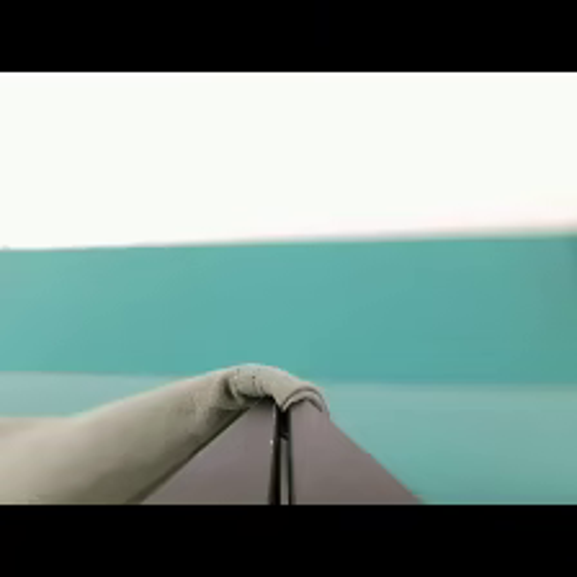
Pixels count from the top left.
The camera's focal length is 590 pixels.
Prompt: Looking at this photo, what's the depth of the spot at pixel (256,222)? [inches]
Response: ~40.5 inches.

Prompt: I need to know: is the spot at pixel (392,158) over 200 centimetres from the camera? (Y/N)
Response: N.

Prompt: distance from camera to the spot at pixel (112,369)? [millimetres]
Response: ~960 millimetres.

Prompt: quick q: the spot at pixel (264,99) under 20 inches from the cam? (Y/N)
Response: N.

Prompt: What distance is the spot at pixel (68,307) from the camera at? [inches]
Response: ~40.9 inches.

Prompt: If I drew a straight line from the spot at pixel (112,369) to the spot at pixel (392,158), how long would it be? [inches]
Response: ~22.1 inches.

